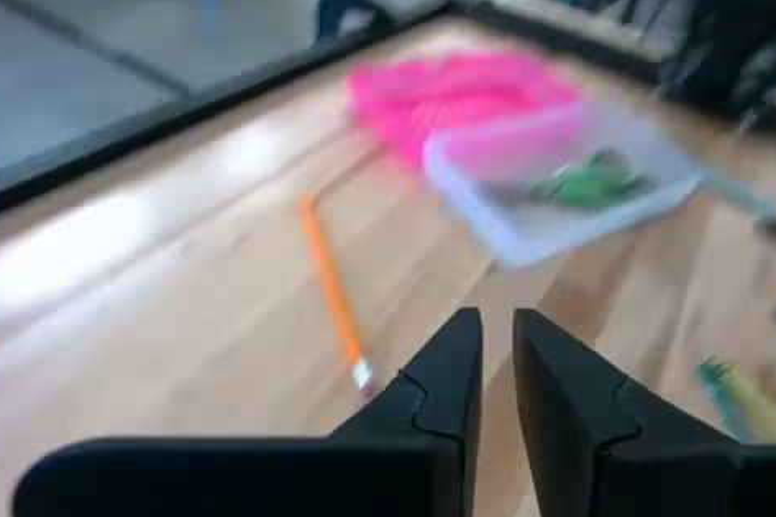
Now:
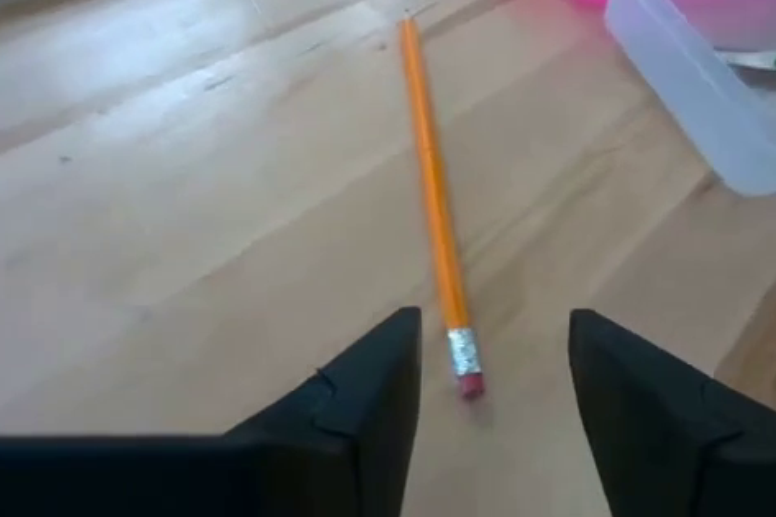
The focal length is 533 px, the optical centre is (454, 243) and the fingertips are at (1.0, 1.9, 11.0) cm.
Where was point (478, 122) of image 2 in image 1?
[356, 250]
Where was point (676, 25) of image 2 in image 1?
[465, 178]
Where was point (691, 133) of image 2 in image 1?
[480, 237]
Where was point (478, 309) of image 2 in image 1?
[371, 351]
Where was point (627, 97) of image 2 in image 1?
[441, 222]
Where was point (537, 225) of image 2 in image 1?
[397, 303]
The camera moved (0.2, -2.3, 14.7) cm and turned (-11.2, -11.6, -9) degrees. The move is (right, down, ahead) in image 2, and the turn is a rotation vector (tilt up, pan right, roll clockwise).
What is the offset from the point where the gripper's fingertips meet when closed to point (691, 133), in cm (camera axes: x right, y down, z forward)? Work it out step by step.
Match in image 1: (480, 237)
Lens distortion: small
With the camera's turn undone = (480, 237) rotated by (11.2, 11.6, 9) degrees = (602, 143)
Shift in x = 602 - 691 = -89 px
Pixels from centre = 602 - 454 = 148 px
Depth = (focal length · move right - pixels from centre · move ahead) / shift = (533 · 0.2 - 148 · 14.7) / (-89) = (106.6 - 2175.6) / (-89) = -2069 / (-89) = 23.2 cm
Right of the camera = (x - centre x) · depth / focal length = (691 - 454) · 23.2 / 533 = 10.3 cm
Down from the camera = (y - centre y) · depth / focal length = (133 - 243) · 23.2 / 533 = -4.8 cm
Offset = (right, down, depth) - fingertips = (10.3, -4.8, 23.2) - (1.0, 1.9, 11.0) = (9.3, -6.7, 12.2) cm
Would closing now pinch that exact spot? no
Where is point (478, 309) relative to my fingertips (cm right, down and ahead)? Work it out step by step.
Match in image 1: (371, 351)
Lens distortion: small
With the camera's turn undone = (371, 351) rotated by (11.2, 11.6, 9) degrees = (473, 239)
Shift in y = 239 - 309 = -70 px
Pixels from centre = 239 - 243 = -4 px
Depth = (focal length · move down - pixels from centre · move ahead) / shift = (533 · (-2.3) - (-4) · 14.7) / (-70) = (-1225.9 - (-58.8)) / (-70) = -1167.1 / (-70) = 16.7 cm
Right of the camera = (x - centre x) · depth / focal length = (478 - 454) · 16.7 / 533 = 0.8 cm
Down from the camera = (y - centre y) · depth / focal length = (309 - 243) · 16.7 / 533 = 2.1 cm
Offset = (right, down, depth) - fingertips = (0.8, 2.1, 16.7) - (1.0, 1.9, 11.0) = (-0.2, 0.2, 5.7) cm
Would closing now pinch that exact spot? no
